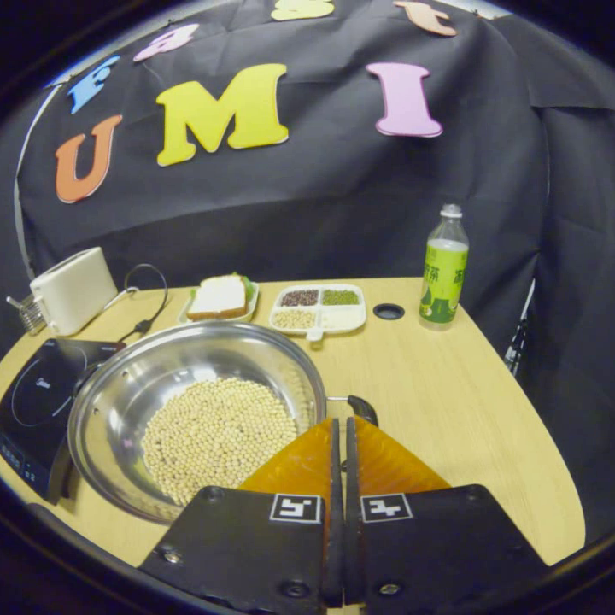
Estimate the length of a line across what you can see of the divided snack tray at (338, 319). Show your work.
Real span ≈ 16.5 cm
Opposite edges: (271, 312), (366, 312)
Span in pixels = 366 − 271 = 95 px
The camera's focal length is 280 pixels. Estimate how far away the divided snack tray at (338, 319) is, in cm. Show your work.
Depth = focal length × real span ÷ span in pixels = 280 × 16.5 ÷ 95 = 48.6 cm
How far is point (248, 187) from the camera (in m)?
0.588
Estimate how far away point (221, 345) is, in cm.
30.3
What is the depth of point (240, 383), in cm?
29.7
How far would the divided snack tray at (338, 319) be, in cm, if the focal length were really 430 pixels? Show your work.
Depth = focal length × real span ÷ span in pixels = 430 × 16.5 ÷ 95 = 74.7 cm
